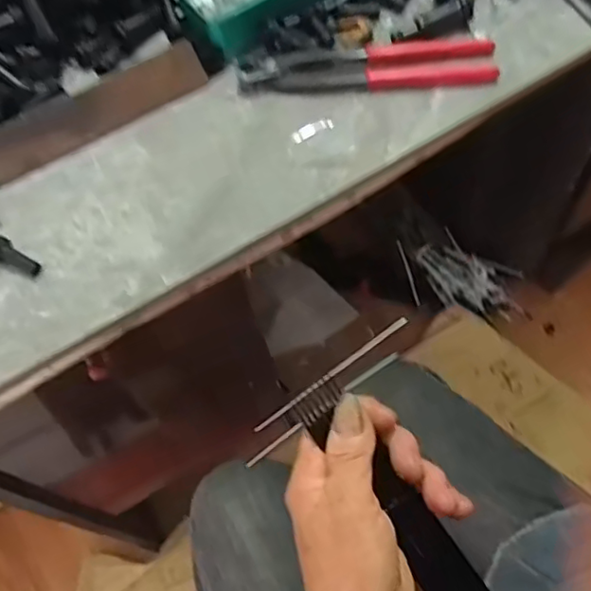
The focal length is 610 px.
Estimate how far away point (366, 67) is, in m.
0.468
